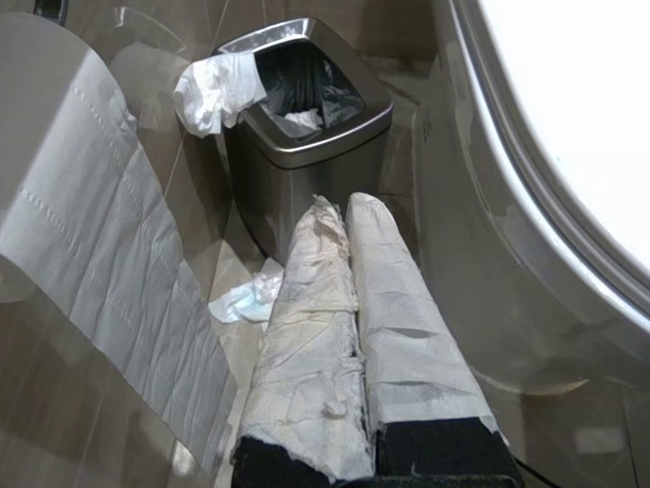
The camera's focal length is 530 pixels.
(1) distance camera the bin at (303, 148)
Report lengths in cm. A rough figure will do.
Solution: Around 59 cm.
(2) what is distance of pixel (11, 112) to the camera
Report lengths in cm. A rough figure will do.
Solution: Close to 18 cm.
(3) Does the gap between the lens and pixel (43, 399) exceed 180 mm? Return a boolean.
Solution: true
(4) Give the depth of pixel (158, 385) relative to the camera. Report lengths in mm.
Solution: It's 322 mm away.
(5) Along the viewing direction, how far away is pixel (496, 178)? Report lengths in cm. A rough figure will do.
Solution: The depth is 44 cm.
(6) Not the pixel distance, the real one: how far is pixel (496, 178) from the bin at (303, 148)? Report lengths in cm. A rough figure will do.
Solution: Around 23 cm.
